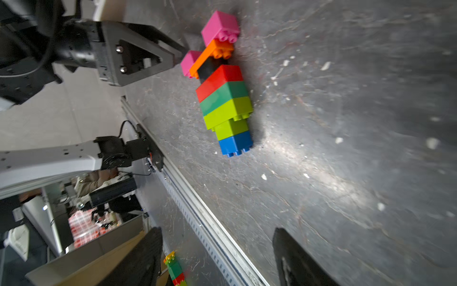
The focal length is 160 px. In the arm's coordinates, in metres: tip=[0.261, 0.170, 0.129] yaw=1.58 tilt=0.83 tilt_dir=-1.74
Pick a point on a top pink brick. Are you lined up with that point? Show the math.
Top pink brick: pixel (221, 28)
Where the gripper would land if lowered straight down: (305, 166)
Offset right in the image ~ -0.098 m
Offset up in the image ~ 0.134 m
Image right, in the arm's axes = (cos(yaw), sin(yaw)) = (cos(1.58), sin(1.58)) = (-0.009, 1.000)
Image up, in the arm's axes = (-sin(yaw), cos(yaw)) = (-1.000, -0.009)
Move = offset right * image right + offset up * image up = -0.098 * (-0.009, 1.000) + 0.134 * (-1.000, -0.009) = (-0.133, -0.099) m
New position = tip + move = (0.261, 0.170) + (-0.133, -0.099) = (0.128, 0.071) m
Distance to move = sqrt((-0.133)**2 + (-0.099)**2) = 0.166 m
Lined up (within 0.02 m)? 0.166 >= 0.02, so no
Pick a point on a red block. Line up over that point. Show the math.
Red block: pixel (227, 73)
Where the gripper would land if lowered straight down: (305, 166)
Offset right in the image ~ -0.093 m
Offset up in the image ~ 0.091 m
Image right, in the arm's axes = (cos(yaw), sin(yaw)) = (cos(1.58), sin(1.58)) = (-0.009, 1.000)
Image up, in the arm's axes = (-sin(yaw), cos(yaw)) = (-1.000, -0.009)
Move = offset right * image right + offset up * image up = -0.093 * (-0.009, 1.000) + 0.091 * (-1.000, -0.009) = (-0.090, -0.094) m
New position = tip + move = (0.261, 0.170) + (-0.090, -0.094) = (0.171, 0.076) m
Distance to move = sqrt((-0.090)**2 + (-0.094)**2) = 0.130 m
Lined up before moving (within 0.02 m)? 0.130 >= 0.02, so no
